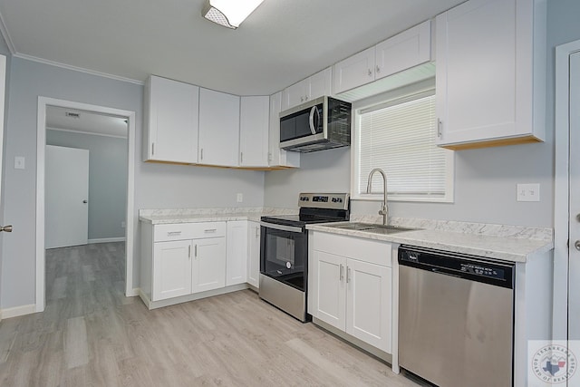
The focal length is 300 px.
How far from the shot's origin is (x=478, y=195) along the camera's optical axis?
204 cm

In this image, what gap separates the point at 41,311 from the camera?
2.80 metres

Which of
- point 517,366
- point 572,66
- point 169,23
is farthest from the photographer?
point 169,23

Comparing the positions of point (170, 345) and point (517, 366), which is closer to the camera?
point (517, 366)

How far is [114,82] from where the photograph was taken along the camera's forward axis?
10.5ft

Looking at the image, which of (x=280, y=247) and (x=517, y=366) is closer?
(x=517, y=366)

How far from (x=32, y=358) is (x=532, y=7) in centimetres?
371

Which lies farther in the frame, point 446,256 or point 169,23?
point 169,23

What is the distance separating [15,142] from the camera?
2723mm

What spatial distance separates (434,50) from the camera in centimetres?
201

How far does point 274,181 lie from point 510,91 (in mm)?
2840

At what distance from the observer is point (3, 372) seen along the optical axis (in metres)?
1.86

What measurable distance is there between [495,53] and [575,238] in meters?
1.13

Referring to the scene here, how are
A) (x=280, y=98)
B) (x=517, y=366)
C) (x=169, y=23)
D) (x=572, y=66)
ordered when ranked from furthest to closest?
1. (x=280, y=98)
2. (x=169, y=23)
3. (x=572, y=66)
4. (x=517, y=366)

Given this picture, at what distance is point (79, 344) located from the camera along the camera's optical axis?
2.21m

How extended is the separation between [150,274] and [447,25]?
10.4 ft

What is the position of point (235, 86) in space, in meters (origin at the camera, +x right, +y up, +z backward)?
(-0.63, 1.23, -3.43)

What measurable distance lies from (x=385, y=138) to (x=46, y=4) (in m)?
2.69

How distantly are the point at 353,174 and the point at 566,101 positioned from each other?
158 centimetres

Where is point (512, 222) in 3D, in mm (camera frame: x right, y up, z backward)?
(1393, -182, -1875)

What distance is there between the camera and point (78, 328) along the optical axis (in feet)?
8.12

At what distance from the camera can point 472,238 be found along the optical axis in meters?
1.84

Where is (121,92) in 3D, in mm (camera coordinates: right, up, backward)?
(-1824, 1091, -3250)
